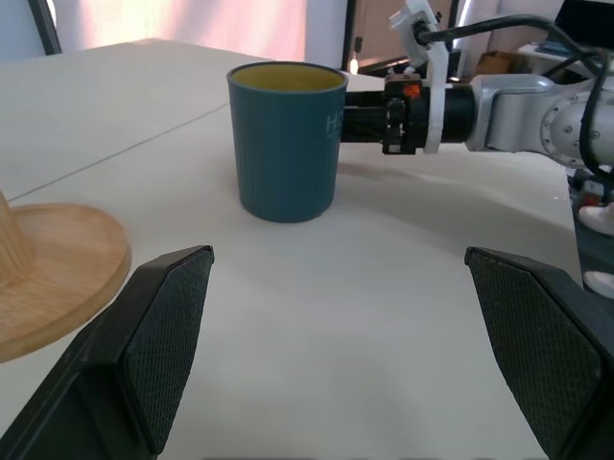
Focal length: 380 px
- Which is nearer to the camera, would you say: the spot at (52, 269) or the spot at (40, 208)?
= spot at (52, 269)
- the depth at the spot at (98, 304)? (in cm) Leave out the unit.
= 20.6
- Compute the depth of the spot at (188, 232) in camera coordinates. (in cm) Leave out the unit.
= 26.6
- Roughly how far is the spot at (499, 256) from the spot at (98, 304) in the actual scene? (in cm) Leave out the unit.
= 20.0
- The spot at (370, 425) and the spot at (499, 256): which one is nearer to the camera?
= spot at (499, 256)
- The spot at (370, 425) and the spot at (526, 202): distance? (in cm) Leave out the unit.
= 25.0
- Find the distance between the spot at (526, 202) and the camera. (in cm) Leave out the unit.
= 31.9
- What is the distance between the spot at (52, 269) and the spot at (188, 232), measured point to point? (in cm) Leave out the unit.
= 8.4
